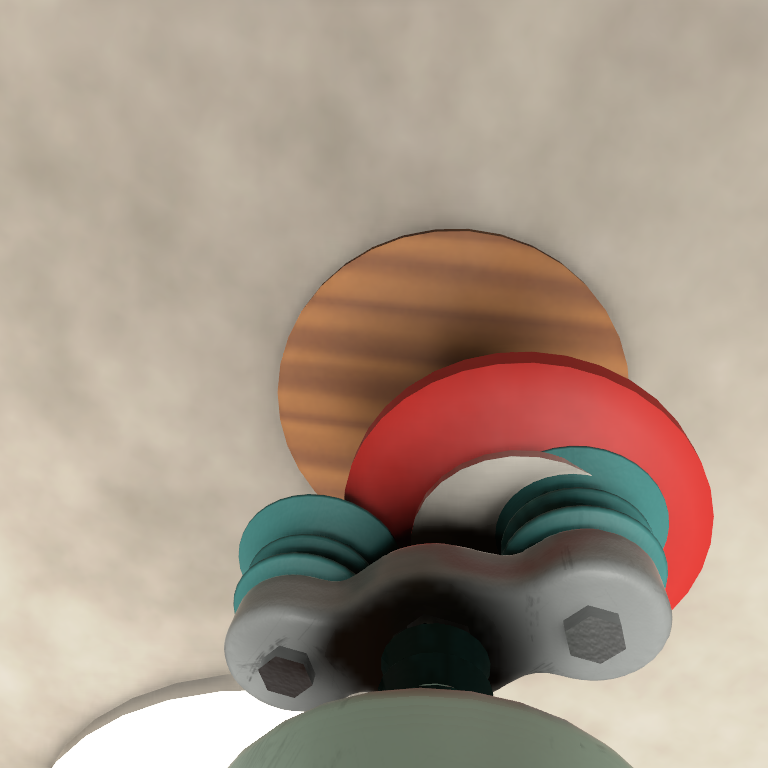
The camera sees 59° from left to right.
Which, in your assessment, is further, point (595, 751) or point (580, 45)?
point (580, 45)

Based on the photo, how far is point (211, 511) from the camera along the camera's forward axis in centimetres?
22.6

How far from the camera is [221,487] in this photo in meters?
0.222

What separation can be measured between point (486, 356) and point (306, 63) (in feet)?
0.333

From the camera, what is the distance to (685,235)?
0.181 metres

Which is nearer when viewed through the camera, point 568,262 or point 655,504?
point 655,504

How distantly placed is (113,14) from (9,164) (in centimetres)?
5.1

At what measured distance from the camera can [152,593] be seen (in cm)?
24.1

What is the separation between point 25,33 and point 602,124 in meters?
0.151

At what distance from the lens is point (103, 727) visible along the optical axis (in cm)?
25.7

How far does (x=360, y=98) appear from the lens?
0.174m

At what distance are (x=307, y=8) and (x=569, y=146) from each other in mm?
75

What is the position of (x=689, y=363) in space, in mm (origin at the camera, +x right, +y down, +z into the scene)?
(88, -6, 194)

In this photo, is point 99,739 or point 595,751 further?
point 99,739

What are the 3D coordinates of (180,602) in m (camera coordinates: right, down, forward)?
(-0.073, 0.078, 0.241)

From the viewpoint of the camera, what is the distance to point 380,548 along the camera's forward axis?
0.409ft

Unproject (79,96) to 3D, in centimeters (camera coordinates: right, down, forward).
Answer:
(-8.1, -7.7, 17.9)

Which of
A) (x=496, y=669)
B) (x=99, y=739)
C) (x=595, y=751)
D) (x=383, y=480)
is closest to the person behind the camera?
(x=595, y=751)

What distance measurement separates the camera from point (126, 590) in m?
0.241

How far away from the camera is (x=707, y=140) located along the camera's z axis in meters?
0.172

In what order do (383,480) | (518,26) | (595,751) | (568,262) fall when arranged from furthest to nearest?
(568,262) → (518,26) → (383,480) → (595,751)

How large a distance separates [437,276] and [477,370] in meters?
0.076
